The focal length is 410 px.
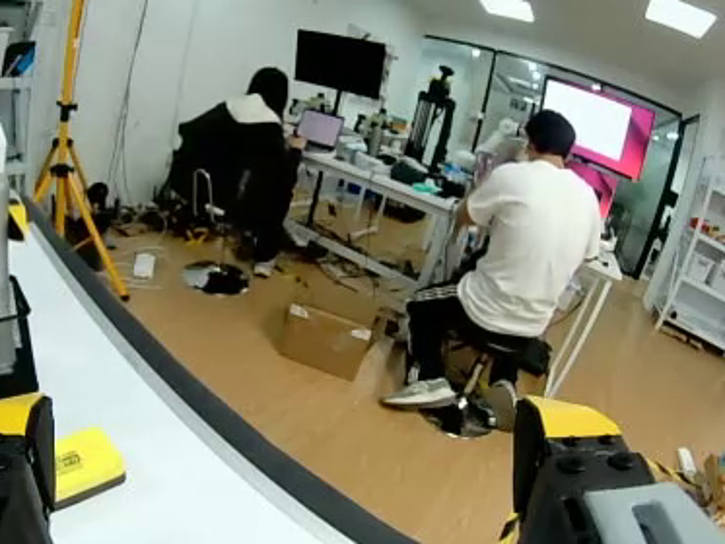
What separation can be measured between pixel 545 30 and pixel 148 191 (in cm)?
488.9

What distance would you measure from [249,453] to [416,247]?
10.794 ft

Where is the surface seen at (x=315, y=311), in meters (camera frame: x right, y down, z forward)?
(-0.182, 0.159, 1.617)

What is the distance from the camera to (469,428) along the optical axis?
1.59 meters

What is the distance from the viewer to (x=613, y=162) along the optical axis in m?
1.69

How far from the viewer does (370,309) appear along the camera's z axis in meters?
1.90

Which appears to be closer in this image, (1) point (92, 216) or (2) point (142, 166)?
(1) point (92, 216)

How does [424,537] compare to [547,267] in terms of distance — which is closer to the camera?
[424,537]

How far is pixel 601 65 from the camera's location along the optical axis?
4.37m

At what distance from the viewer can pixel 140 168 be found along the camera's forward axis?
8.164 ft

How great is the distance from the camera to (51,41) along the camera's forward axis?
1.50 meters

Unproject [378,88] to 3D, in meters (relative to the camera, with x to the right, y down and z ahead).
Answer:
(0.125, -1.103, 2.319)

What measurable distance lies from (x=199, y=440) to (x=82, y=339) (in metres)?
0.19

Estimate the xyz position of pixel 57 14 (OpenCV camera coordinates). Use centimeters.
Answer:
(-162.7, -140.9, 144.7)

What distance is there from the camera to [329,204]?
360.6cm

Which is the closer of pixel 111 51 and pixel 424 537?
pixel 424 537

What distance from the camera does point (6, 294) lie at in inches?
9.66

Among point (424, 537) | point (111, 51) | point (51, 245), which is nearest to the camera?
point (51, 245)

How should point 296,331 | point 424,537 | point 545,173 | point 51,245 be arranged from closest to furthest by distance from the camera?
1. point 51,245
2. point 424,537
3. point 545,173
4. point 296,331

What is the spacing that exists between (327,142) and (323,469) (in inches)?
66.07

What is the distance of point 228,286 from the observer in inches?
80.52

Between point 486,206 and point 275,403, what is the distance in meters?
1.02

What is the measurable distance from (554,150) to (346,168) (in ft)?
3.43
